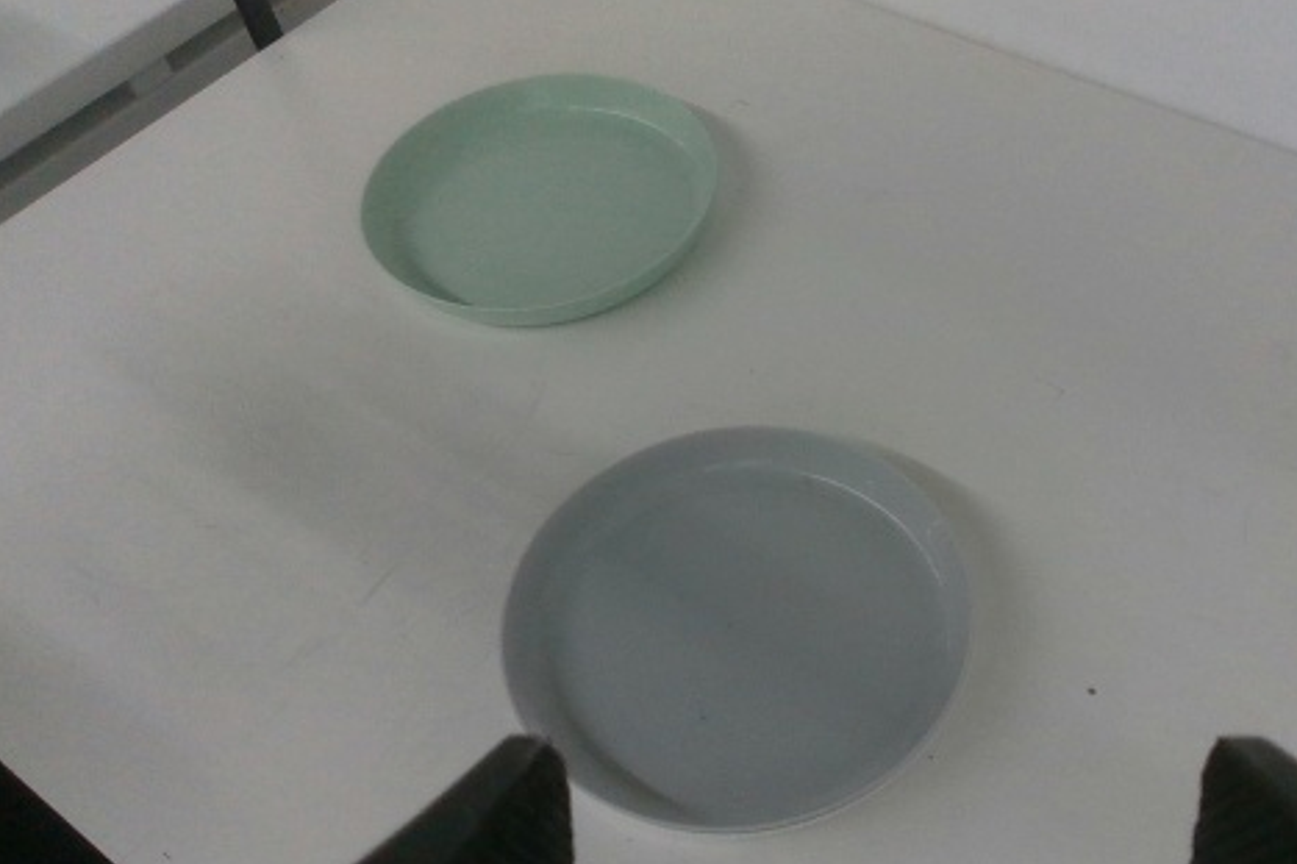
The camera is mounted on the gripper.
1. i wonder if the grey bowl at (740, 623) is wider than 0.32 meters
no
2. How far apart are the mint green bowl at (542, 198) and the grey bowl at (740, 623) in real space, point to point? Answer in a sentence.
The 3D distance between the mint green bowl at (542, 198) and the grey bowl at (740, 623) comes to 0.289 meters.
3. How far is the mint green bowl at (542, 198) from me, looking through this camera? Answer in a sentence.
In camera coordinates, the mint green bowl at (542, 198) has a depth of 0.669 meters.
